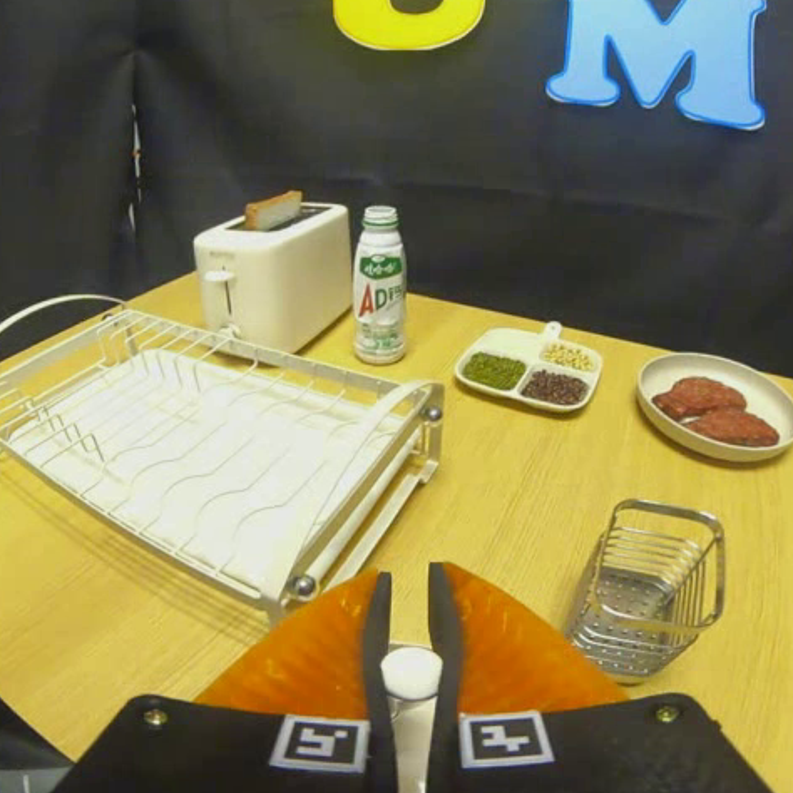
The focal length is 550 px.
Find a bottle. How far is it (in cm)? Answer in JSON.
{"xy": [377, 263], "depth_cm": 56.7}
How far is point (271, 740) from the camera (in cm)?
6.1
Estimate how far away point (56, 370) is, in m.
0.563
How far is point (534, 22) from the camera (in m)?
0.673
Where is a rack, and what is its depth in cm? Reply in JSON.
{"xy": [250, 455], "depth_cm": 45.2}
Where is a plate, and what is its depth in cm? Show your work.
Position in the image: (511, 342)
Opposite edges: (471, 346), (597, 379)
Span in the image = √((597 − 471)² + (379 − 346)²) = 130 px
Physical span ≈ 15.7 cm
Distance from the camera = focal length × physical span ÷ span in the image = 550 × 15.7 ÷ 130 = 66.4 cm
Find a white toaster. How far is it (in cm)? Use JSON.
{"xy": [273, 275], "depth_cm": 55.5}
